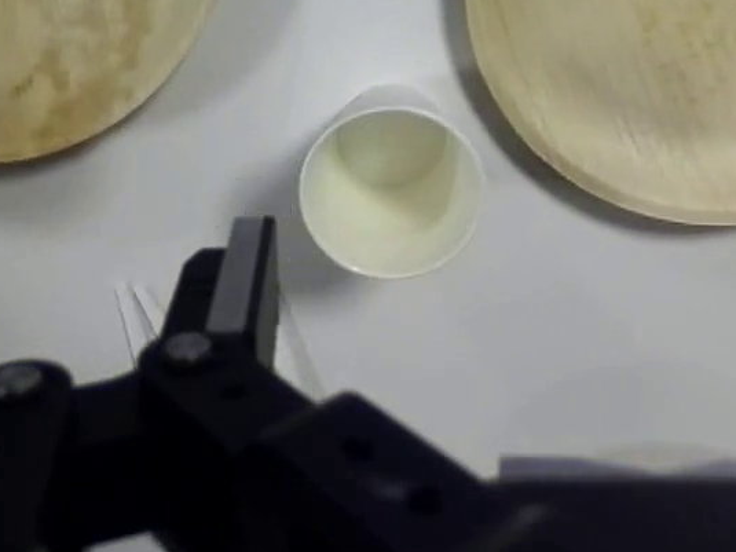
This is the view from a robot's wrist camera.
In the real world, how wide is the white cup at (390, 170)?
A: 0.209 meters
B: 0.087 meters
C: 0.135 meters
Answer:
B: 0.087 meters
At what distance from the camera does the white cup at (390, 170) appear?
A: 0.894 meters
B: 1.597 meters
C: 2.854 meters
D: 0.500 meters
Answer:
D: 0.500 meters
